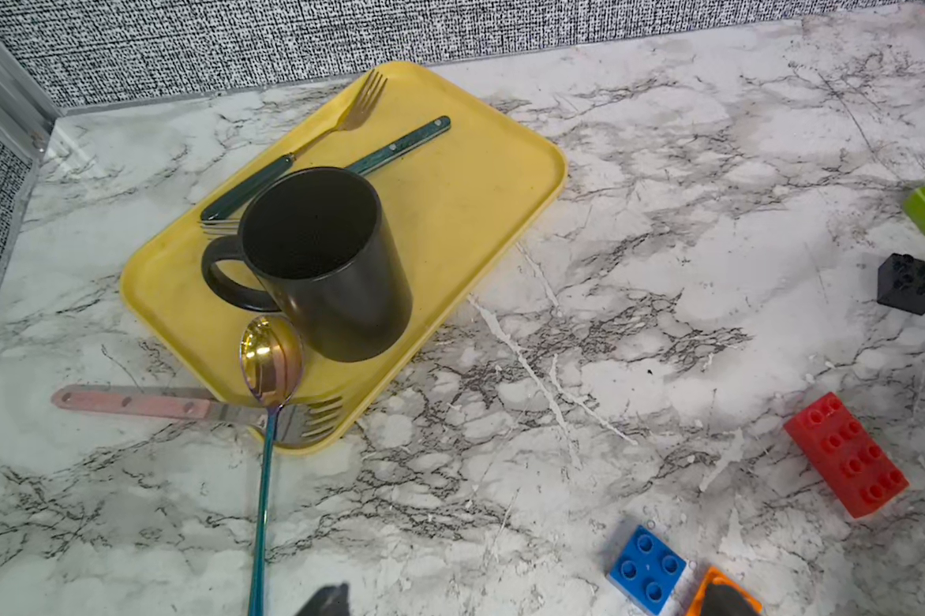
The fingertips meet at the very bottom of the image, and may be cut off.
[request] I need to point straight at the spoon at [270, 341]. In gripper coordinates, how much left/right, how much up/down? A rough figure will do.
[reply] Aligning the claw with the spoon at [270, 341] in the end effector's frame takes 15 centimetres to the left and 8 centimetres down.
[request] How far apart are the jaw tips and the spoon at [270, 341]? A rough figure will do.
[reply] My estimate: 28 centimetres.
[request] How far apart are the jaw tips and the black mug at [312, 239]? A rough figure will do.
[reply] My estimate: 30 centimetres.
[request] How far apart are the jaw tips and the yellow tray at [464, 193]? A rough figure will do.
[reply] My estimate: 36 centimetres.
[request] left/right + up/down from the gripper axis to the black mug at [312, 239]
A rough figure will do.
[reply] Move 13 centimetres to the left and 3 centimetres down.
